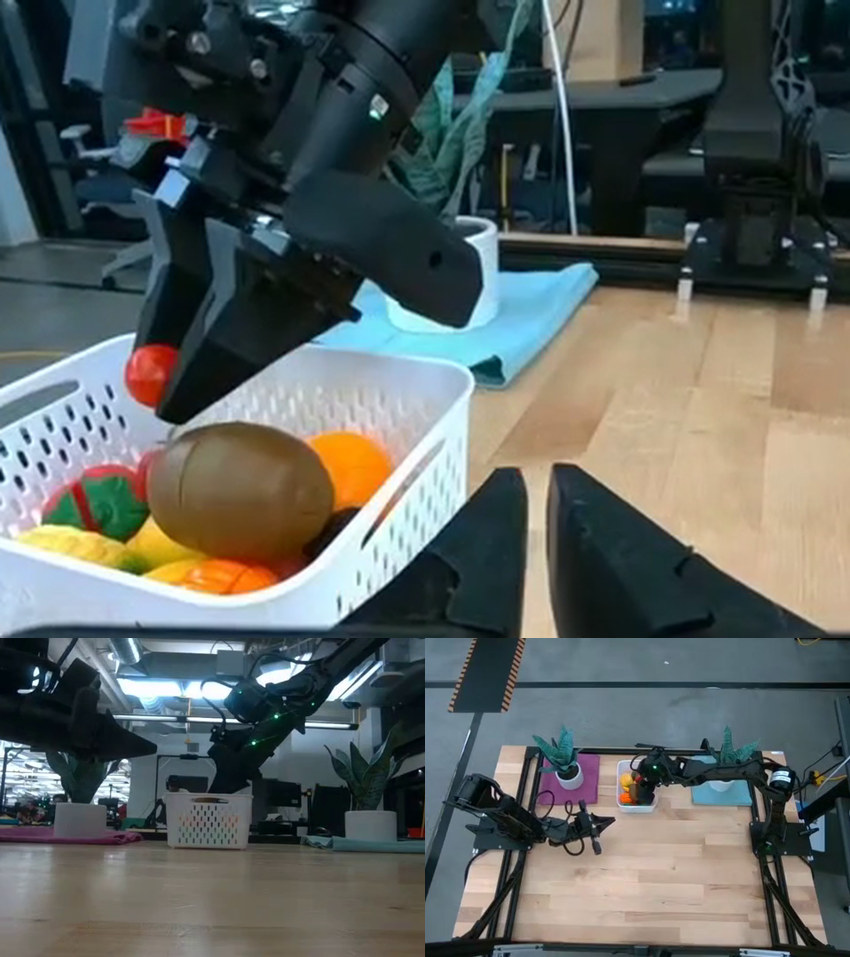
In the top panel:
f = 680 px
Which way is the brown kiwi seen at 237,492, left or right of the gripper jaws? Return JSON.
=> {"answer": "left"}
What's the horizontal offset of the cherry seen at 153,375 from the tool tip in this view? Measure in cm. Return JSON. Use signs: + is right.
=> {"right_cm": -12.9}
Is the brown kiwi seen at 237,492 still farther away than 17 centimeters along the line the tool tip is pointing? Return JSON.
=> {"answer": false}
